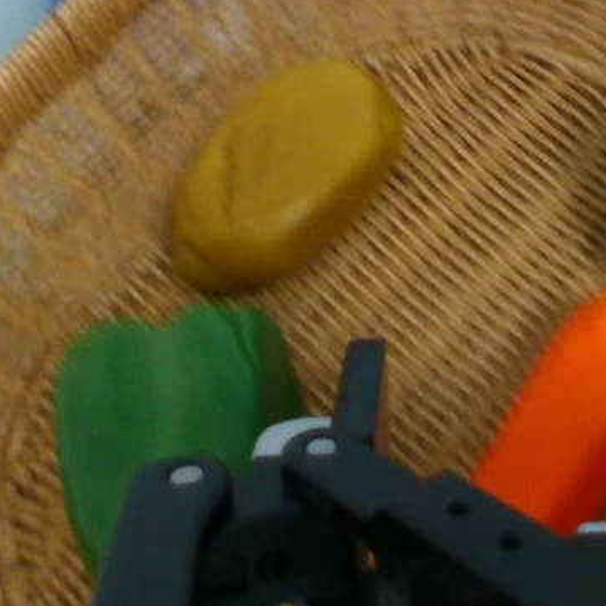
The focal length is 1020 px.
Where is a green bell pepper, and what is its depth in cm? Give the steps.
Position in the image: (173, 402)
Endpoints: (61, 477), (269, 319)
Span in pixels = √((269 − 61)² + (477 − 319)²) = 261 px
Actual span ≈ 7.1 cm
Depth = focal length × actual span / span in pixels = 1020 × 7.1 / 261 = 27.7 cm
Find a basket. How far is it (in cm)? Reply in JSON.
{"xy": [4, 166], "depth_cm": 33.0}
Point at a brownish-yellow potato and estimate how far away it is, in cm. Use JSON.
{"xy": [282, 169], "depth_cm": 31.2}
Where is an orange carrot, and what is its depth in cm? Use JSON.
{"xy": [593, 402], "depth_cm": 29.4}
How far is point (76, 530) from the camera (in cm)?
28.2
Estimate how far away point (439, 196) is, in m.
0.364
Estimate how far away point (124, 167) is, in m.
0.357
